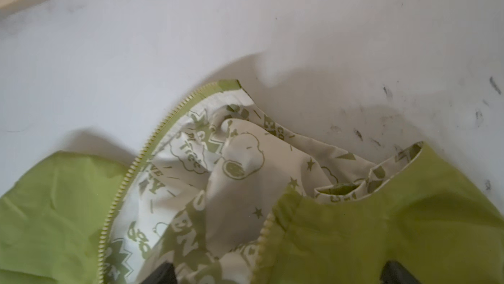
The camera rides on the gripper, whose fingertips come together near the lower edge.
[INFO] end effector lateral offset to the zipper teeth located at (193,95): 7.0 centimetres left
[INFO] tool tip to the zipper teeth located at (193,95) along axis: 13.7 centimetres
